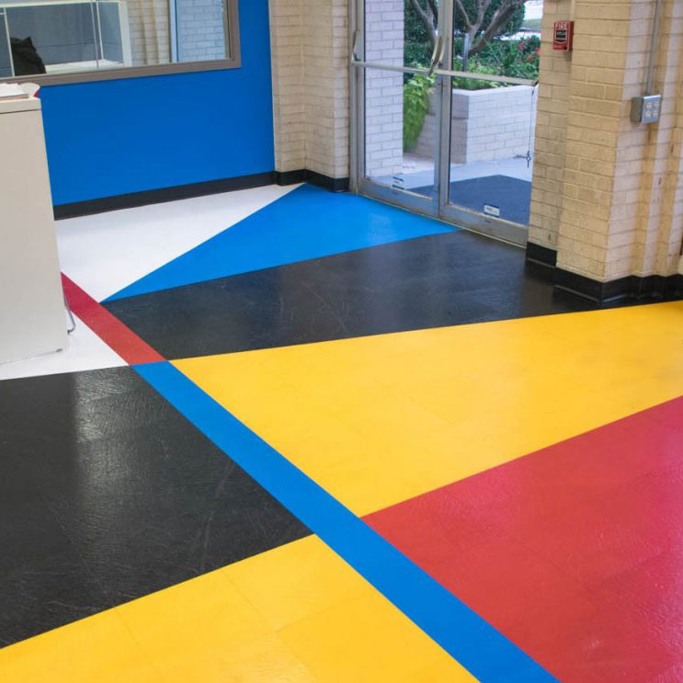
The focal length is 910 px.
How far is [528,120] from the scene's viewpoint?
596 cm

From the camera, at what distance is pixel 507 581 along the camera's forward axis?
2889 mm

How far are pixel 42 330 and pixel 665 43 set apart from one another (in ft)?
11.6

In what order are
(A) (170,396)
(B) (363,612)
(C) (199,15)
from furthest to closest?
(C) (199,15)
(A) (170,396)
(B) (363,612)

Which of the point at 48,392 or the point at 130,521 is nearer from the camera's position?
the point at 130,521

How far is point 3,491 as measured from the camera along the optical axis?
11.2 ft

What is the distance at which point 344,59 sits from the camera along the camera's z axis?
731 cm

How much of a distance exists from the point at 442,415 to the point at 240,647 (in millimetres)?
1626

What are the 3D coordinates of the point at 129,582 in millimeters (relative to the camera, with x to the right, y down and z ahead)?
(-680, 771, 2906)

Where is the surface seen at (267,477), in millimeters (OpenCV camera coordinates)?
(-282, 523, 3486)

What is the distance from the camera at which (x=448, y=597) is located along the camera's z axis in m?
2.81

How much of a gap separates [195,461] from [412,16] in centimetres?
431

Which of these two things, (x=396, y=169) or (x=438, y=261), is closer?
(x=438, y=261)

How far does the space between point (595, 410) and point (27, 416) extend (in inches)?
98.3

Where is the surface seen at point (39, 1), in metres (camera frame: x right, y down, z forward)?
(-2.14, -2.42, 6.45)

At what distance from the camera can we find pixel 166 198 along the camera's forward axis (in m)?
7.49

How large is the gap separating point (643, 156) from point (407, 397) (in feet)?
6.77

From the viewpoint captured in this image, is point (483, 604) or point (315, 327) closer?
point (483, 604)

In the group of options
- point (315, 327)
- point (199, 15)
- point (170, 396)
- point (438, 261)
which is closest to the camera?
point (170, 396)

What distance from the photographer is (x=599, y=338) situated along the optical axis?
4.74 meters

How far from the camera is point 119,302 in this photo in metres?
5.35

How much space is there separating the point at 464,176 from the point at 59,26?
3130 mm

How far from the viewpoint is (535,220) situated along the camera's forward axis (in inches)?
231
